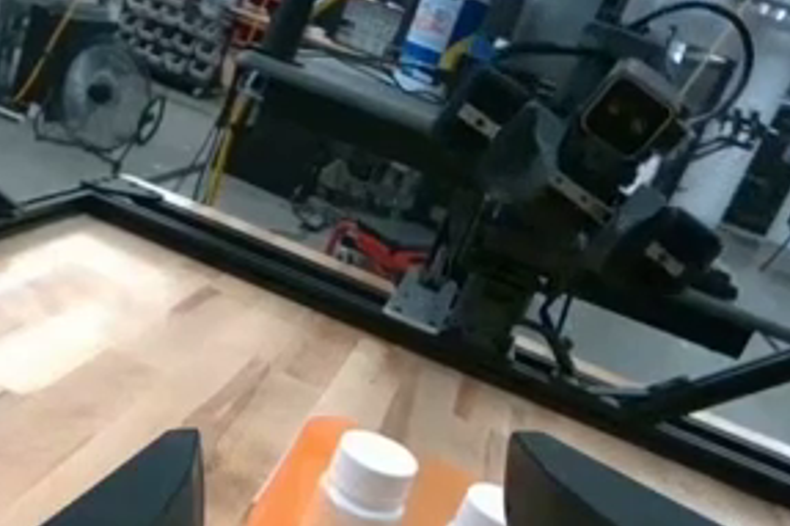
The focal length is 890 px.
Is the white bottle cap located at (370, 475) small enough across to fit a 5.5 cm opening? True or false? True.
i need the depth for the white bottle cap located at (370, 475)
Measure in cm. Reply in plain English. About 38.7 cm from the camera.
